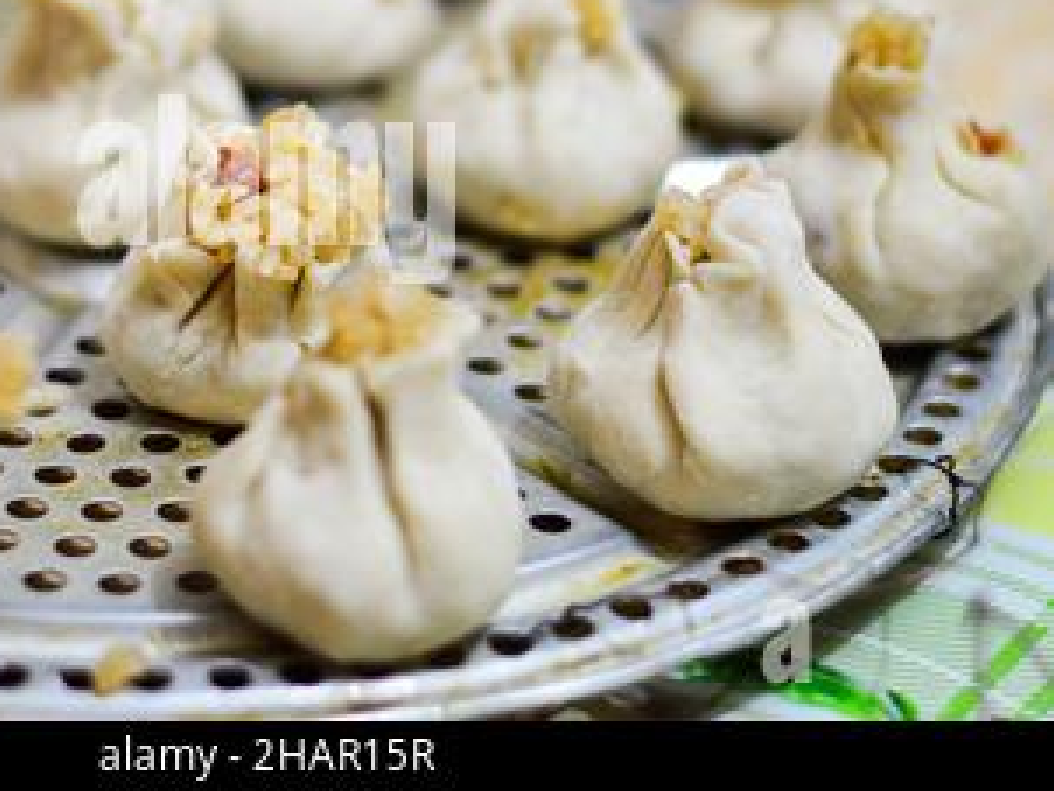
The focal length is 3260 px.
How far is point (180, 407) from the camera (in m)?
0.524
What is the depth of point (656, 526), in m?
0.501
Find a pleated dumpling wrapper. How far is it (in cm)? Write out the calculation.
Position in the image: (369, 488)
Opposite edges: (337, 659), (407, 288)
Apparent size = sqrt((407 - 337)**2 + (659 - 288)**2) = 378 px
True size ~ 5.4 cm
Depth = focal length * true size / apparent size = 3260 * 5.4 / 378 = 46.6 cm
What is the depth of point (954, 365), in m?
0.544
